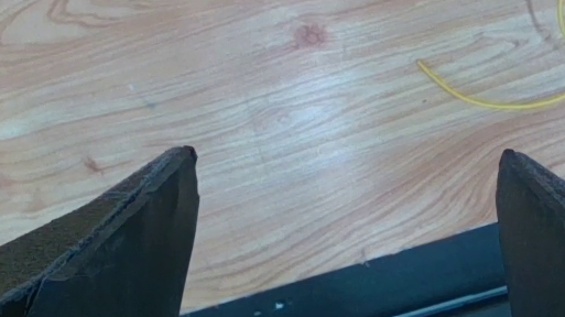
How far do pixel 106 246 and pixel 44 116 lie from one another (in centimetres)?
30.4

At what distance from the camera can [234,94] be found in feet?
1.189

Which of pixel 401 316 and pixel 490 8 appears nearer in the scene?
pixel 490 8

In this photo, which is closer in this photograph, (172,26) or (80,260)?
(80,260)

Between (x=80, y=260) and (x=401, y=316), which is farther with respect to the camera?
(x=401, y=316)

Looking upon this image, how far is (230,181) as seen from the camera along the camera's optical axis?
1.215 feet

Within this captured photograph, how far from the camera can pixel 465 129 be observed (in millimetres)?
344

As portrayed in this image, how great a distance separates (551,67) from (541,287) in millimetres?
244

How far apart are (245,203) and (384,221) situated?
7.1 cm

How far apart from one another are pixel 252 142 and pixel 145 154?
0.184ft

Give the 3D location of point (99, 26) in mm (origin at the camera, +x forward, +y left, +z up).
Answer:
(369, 92, 68)

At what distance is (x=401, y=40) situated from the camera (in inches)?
13.48

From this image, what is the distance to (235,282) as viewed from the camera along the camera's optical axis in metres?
0.379

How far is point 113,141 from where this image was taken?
37.8 cm

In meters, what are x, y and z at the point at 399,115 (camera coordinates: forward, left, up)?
(0.349, -0.058, 0.022)

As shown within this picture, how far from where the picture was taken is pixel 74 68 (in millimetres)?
376

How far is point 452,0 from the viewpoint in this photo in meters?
0.335

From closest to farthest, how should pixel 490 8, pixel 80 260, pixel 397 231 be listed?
pixel 80 260, pixel 490 8, pixel 397 231

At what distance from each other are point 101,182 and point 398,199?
0.502 feet

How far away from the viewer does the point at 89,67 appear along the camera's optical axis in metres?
0.374

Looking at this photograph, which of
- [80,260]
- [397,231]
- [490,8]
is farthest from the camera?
[397,231]

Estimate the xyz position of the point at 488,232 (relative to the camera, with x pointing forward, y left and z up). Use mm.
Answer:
(355, -103, -37)

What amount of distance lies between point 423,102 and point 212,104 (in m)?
0.106
